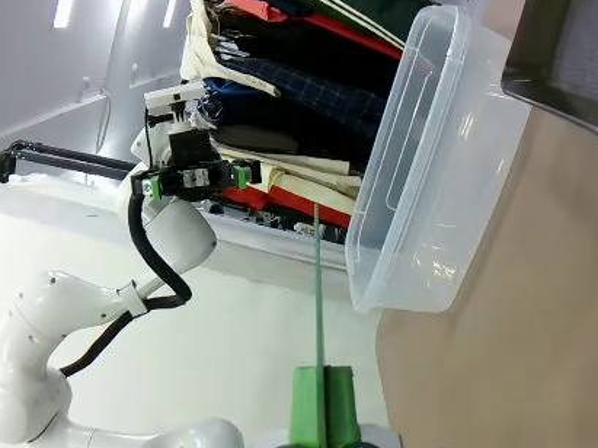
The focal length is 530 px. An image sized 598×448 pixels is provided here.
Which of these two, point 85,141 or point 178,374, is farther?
point 85,141

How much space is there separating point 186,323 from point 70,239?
0.526 meters

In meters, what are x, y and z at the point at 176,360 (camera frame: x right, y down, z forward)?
(-0.468, 0.514, 1.916)

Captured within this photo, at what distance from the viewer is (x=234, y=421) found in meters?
1.986

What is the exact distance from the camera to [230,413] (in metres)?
1.974

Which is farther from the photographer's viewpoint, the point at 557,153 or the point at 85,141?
the point at 85,141

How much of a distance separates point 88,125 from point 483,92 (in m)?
3.870

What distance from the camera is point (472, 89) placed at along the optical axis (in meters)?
0.439

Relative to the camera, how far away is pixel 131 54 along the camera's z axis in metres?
4.314

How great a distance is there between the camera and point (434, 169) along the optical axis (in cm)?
46.2

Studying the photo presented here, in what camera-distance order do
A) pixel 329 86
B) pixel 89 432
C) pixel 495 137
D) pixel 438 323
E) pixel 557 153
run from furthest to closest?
1. pixel 329 86
2. pixel 89 432
3. pixel 438 323
4. pixel 495 137
5. pixel 557 153

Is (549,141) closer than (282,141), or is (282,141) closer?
(549,141)

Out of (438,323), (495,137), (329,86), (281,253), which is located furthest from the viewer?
(281,253)

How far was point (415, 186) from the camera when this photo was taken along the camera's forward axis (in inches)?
18.31

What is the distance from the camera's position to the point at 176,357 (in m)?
1.913

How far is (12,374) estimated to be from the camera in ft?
2.309

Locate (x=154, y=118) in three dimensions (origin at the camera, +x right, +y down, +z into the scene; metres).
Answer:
(-0.188, -0.139, 0.660)

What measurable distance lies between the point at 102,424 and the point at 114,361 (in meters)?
0.357

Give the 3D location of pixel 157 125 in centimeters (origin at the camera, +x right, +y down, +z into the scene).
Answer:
(-18.4, -12.9, 66.1)

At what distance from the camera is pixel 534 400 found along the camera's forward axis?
34.6 centimetres

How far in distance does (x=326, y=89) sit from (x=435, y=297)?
1184 mm

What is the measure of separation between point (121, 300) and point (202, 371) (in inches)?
48.40

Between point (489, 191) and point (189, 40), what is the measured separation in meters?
1.539
